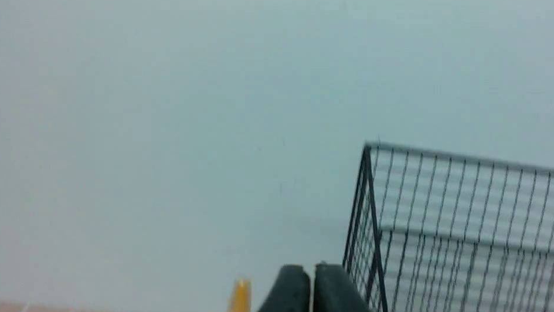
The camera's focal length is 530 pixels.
what is distance of point column 23, row 92 to the camera
(in cm) Number only. Answer: 54.1
Looking at this photo, what's the depth of point column 82, row 265 (cm)? Number only. Answer: 60.0
is point column 238, row 41 closer than 100 cm to the camera Answer: Yes
Give me the range from the camera to point column 288, row 71. (in cm) Number only. Answer: 56.4
Camera distance of point column 55, row 241 (cm)? Number only. Answer: 59.1
Please tell me the depth of point column 34, row 152 as seen from the camera. (in cm) Number only. Answer: 56.0
Estimate how far from the lens point column 415, row 123 is. (in cm) Number only. Answer: 59.1
Please determine how far apart point column 34, row 152 and point column 288, row 71 are. (in cm) Number only. Answer: 27.4
